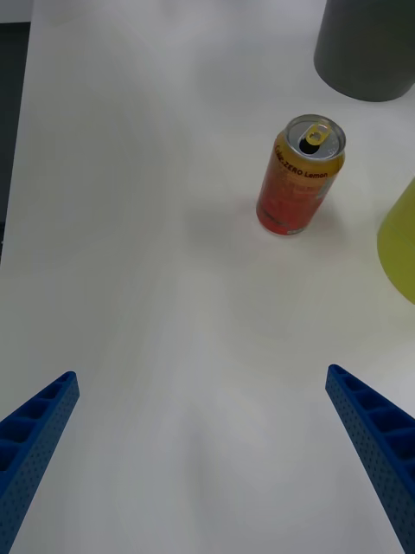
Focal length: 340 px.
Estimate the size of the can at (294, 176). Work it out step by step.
Real size ≈ 12.6 cm
Opposite edges: (266, 227), (327, 119)
Size in the image = sqrt((327 - 266)^2 + (227 - 119)^2) = 124 px
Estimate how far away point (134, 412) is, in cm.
31.3
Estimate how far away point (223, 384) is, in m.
0.331
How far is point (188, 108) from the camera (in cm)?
47.5
